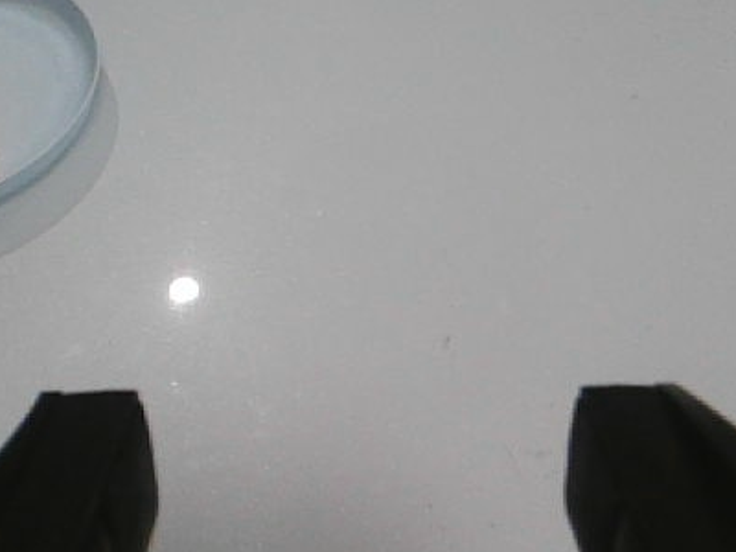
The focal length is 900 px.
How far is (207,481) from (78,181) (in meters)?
0.178

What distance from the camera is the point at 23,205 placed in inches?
17.81

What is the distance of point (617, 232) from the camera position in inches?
17.55

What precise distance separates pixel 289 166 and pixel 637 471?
0.383m

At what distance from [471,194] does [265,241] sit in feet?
0.350

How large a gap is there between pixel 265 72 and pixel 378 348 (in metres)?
0.185

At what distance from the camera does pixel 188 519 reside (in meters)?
0.367

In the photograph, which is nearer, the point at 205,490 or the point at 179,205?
the point at 205,490

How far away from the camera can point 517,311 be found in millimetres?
420

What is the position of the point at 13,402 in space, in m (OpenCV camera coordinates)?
(-0.153, 0.054, 0.393)

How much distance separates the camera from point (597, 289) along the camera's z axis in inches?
16.85

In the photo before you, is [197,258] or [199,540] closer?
[199,540]

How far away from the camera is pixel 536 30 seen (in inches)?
20.63

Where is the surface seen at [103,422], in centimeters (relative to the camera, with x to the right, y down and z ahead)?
(-3.0, 1.6, 10.3)

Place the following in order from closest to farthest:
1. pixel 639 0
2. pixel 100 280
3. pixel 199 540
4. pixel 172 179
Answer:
pixel 199 540
pixel 100 280
pixel 172 179
pixel 639 0

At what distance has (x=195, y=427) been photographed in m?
0.387

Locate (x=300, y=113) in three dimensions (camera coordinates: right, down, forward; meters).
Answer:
(-0.036, -0.088, 0.486)

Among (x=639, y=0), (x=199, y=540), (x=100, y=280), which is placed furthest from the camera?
(x=639, y=0)

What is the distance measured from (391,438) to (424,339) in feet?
0.163

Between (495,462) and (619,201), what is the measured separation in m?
0.155

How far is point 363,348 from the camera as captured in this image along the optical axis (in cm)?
40.9

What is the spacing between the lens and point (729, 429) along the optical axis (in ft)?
0.323
